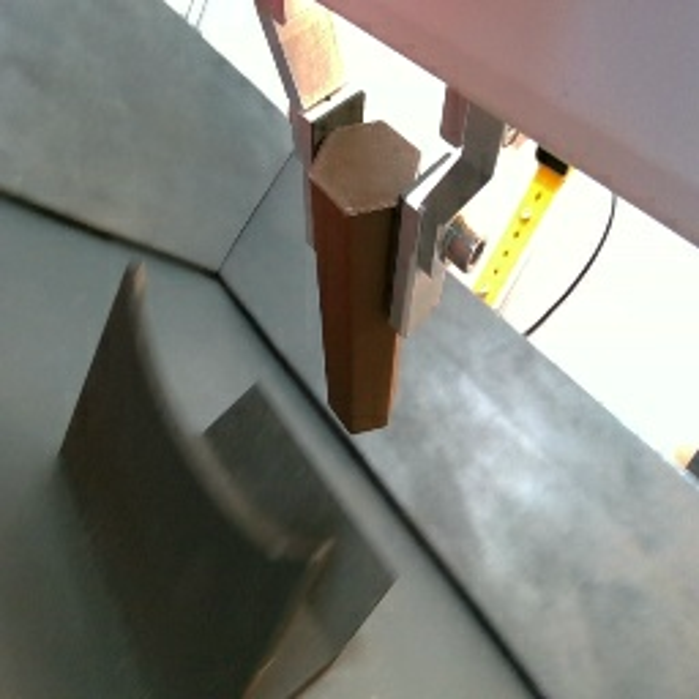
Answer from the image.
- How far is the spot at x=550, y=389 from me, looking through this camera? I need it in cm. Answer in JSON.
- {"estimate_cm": 39.7}
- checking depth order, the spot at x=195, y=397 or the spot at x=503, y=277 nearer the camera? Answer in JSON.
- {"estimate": "spot at x=195, y=397"}
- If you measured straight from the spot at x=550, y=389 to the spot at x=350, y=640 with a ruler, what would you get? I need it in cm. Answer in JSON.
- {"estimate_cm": 27.5}
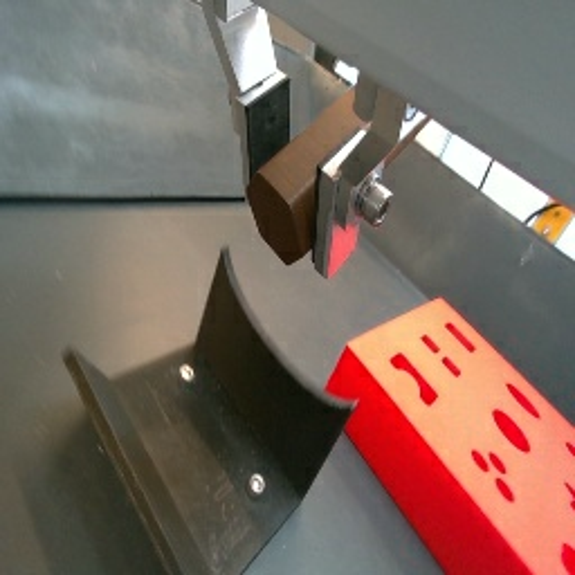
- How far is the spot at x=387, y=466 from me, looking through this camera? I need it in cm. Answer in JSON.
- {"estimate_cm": 27.1}
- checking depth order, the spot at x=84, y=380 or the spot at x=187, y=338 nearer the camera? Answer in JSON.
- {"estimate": "spot at x=84, y=380"}
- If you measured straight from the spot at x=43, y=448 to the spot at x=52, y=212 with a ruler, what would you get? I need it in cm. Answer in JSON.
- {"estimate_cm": 18.5}
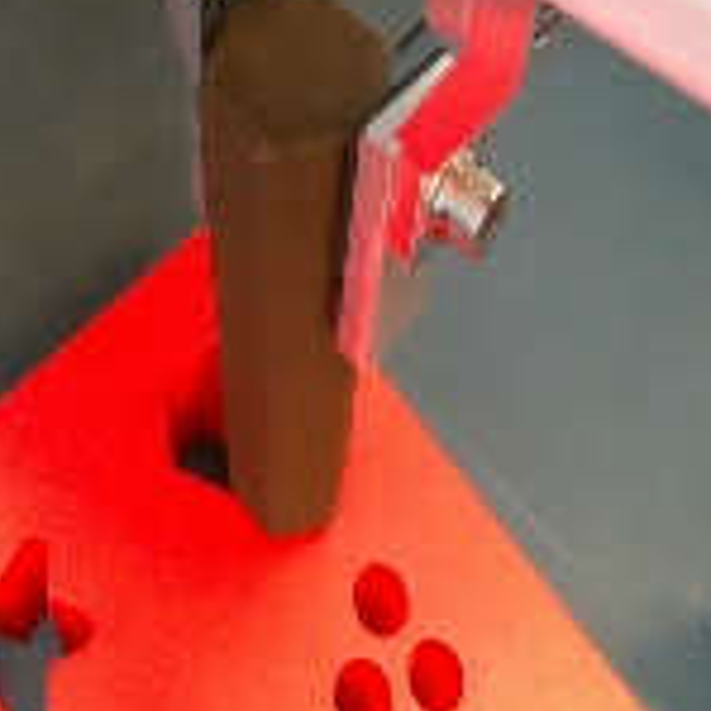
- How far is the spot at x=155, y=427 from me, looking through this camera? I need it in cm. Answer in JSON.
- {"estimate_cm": 20.1}
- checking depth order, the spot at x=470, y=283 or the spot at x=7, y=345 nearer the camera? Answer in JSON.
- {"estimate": "spot at x=7, y=345"}
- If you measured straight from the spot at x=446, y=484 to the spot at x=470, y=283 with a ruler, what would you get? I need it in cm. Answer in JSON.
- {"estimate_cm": 10.7}
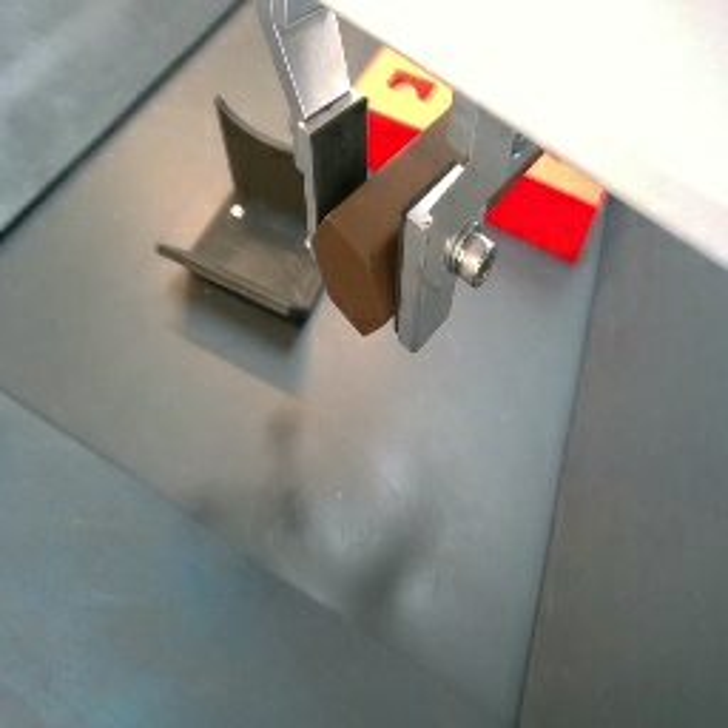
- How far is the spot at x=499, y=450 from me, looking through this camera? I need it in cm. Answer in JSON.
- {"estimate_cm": 30.7}
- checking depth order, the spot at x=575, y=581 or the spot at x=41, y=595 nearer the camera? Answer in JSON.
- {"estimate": "spot at x=41, y=595"}
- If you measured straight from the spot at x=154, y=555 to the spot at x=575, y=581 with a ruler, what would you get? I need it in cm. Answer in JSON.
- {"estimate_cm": 23.5}
